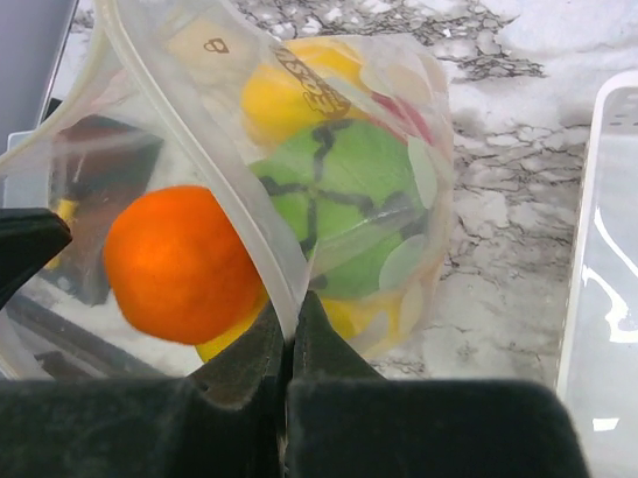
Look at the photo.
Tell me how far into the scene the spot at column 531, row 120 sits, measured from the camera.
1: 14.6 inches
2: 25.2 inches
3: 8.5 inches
1
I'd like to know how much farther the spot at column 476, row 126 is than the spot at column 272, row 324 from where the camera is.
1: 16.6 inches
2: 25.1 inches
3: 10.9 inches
3
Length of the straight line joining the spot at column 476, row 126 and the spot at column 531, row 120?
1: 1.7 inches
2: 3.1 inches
1
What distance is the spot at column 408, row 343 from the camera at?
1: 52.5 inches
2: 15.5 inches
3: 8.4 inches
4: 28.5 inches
2
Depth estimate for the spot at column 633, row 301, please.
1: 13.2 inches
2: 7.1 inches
1
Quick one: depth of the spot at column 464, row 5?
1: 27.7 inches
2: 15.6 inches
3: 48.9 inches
2
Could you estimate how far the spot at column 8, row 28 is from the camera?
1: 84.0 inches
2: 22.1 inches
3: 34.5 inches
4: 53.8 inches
2
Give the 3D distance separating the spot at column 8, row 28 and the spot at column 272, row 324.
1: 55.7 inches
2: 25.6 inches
2
